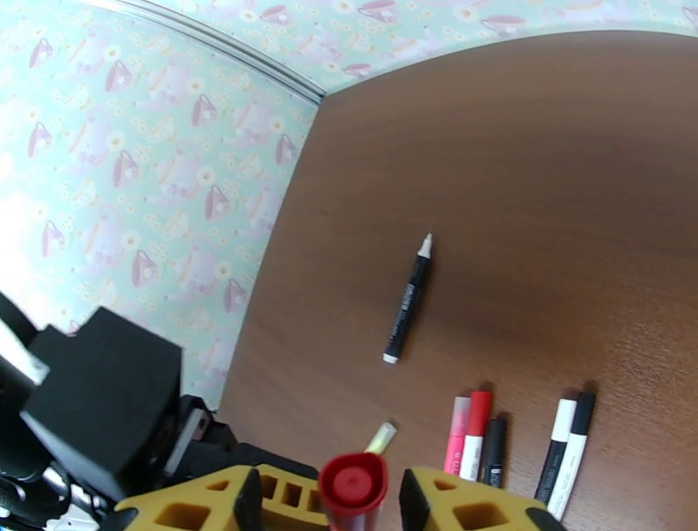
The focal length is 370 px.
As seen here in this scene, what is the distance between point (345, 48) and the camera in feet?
1.781

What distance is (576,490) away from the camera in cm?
20.0

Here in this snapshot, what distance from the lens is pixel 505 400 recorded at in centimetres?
27.5

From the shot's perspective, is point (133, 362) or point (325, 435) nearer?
point (133, 362)

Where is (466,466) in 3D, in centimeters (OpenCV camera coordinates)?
(10.5, 14.6, 26.8)

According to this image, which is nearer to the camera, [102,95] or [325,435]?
[325,435]

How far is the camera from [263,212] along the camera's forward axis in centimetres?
72.2

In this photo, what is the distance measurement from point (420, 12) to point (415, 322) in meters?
0.437

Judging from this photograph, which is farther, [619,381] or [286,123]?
[286,123]

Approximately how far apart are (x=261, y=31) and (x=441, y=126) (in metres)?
0.406

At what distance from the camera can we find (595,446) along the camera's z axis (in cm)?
20.2

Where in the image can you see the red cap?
(352, 481)

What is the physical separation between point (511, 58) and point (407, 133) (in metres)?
0.183

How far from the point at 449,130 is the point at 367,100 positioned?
0.216 meters

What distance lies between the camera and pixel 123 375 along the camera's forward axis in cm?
7.6

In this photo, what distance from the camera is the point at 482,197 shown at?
0.343 metres

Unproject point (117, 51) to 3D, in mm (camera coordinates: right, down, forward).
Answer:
(-415, -446, 461)

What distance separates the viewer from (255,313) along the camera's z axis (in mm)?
639
